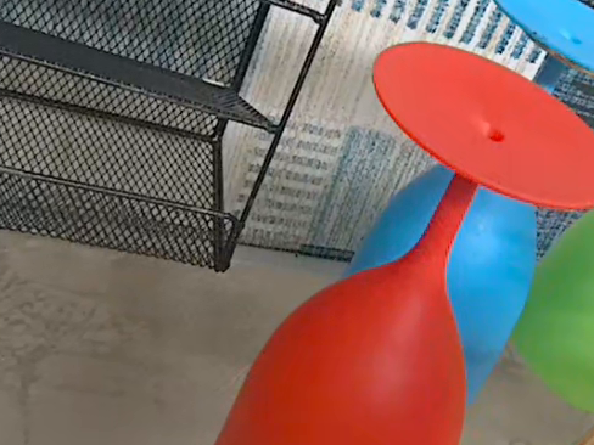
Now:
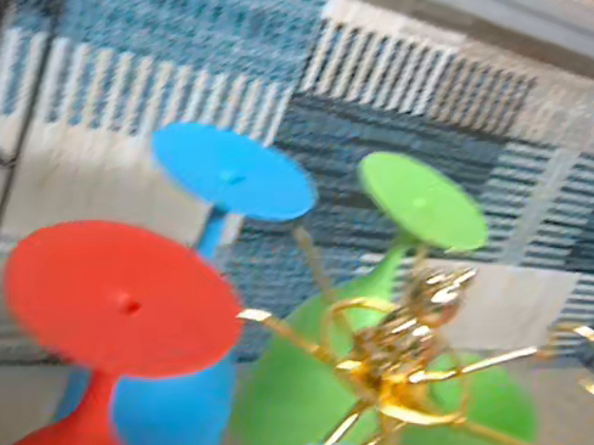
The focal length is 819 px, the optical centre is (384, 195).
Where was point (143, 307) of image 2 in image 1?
[506, 138]
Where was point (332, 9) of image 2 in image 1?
out of view
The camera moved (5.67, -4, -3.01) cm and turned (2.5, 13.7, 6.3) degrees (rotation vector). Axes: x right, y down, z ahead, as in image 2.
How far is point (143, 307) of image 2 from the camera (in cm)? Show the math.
Match in image 1: (506, 138)
Lens distortion: small, but non-square pixels can throw off triangulation
Estimated depth: about 26.8 cm
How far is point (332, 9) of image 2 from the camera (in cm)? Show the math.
Match in image 1: out of view, so can't triangulate
Estimated depth: about 63.7 cm
